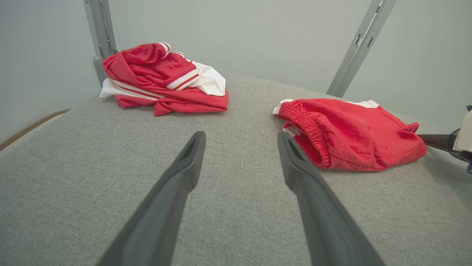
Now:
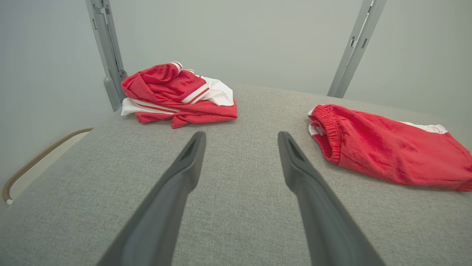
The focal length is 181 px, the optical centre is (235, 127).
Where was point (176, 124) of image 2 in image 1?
[159, 111]
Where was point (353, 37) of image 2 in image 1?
[359, 35]
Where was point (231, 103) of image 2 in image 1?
[222, 93]
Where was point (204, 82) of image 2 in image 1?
[194, 67]
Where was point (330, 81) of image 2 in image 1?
[331, 79]
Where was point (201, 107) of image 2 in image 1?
[187, 95]
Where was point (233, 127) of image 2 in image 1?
[222, 119]
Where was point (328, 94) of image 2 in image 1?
[327, 92]
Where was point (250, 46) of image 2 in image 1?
[251, 35]
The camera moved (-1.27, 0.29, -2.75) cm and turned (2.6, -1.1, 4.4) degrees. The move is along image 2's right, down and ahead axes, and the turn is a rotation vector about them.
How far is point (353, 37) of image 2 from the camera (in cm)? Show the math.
Same point in image 1: (359, 35)
Lens distortion: small
Without the rotation = (359, 35) rotated by (-2.6, 1.1, -4.4) degrees = (354, 35)
Disparity in y = 35 - 37 = -2 px, too small to triangulate
Depth by eye: about 67.1 cm
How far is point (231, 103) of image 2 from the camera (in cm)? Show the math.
Same point in image 1: (222, 93)
Lens distortion: small
Without the rotation = (222, 93) rotated by (-2.6, 1.1, -4.4) degrees = (223, 102)
Disparity in x = 223 - 231 = -8 px, too small to triangulate
Depth by eye: about 34.1 cm
